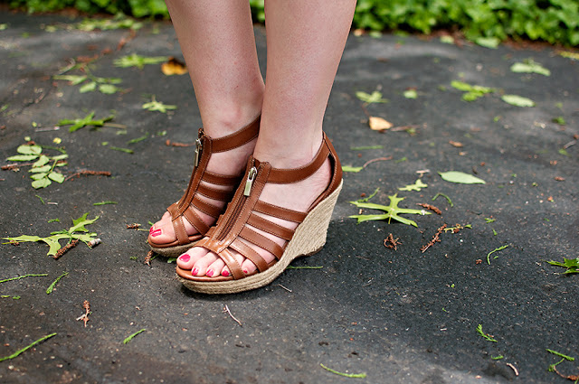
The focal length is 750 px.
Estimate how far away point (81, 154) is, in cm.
104.2
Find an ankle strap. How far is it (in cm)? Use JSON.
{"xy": [302, 170], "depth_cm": 78.0}
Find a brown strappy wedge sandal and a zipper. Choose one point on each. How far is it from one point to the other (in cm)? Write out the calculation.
Brown strappy wedge sandal: pixel (247, 219), depth ≈ 77.1 cm
Zipper: pixel (240, 202), depth ≈ 77.4 cm
Gap in the image plane ≈ 1.8 cm
Depth gap = 77.4 - 77.1 = 0.3 cm
Total distance = sqrt(gap in the image plane^2 + depth gap^2) = sqrt(1.8^2 + 0.3^2) = 1.8 cm
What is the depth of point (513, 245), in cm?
86.7
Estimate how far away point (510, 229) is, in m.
0.900
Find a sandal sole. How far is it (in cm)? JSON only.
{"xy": [293, 251], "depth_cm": 80.0}
